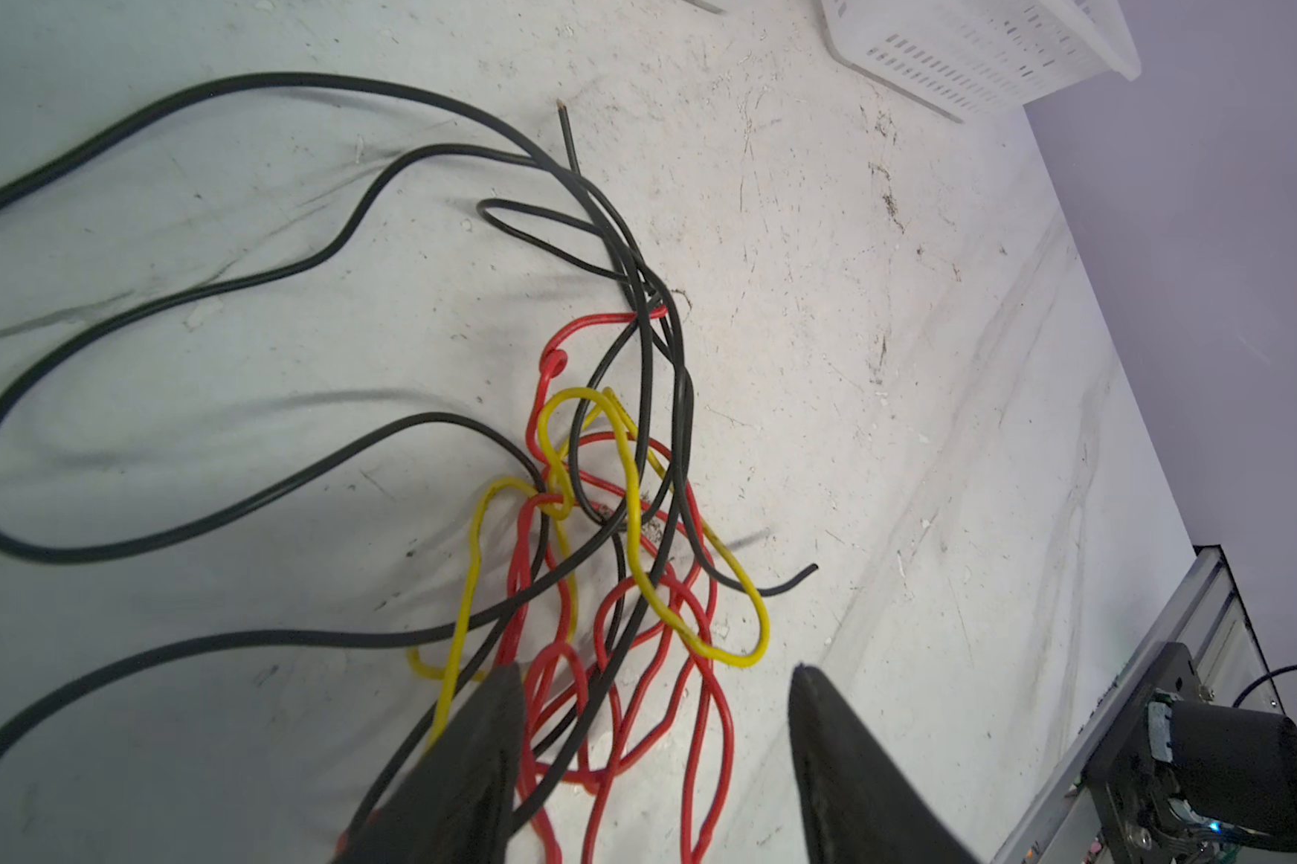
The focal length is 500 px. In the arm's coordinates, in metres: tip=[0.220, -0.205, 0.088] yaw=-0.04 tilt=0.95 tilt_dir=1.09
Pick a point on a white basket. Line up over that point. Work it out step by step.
White basket: pixel (980, 41)
Going straight down, the gripper lands at: (584, 683)
Error right in the image: about 0.242 m
Error up in the image: about 0.335 m
Image right, in the arm's axes = (cos(yaw), sin(yaw)) = (cos(-0.04), sin(-0.04)) = (0.999, -0.040)
Image up, in the arm's axes = (-sin(yaw), cos(yaw)) = (0.040, 0.999)
Move = error right * image right + error up * image up = 0.242 * (0.999, -0.040) + 0.335 * (0.040, 0.999) = (0.255, 0.325) m
Target = tip + move = (0.220, -0.205) + (0.255, 0.325) = (0.475, 0.120) m
Distance to move = sqrt(0.255^2 + 0.325^2) = 0.413 m
Lined up already (within 0.02 m)? 0.413 >= 0.02, so no
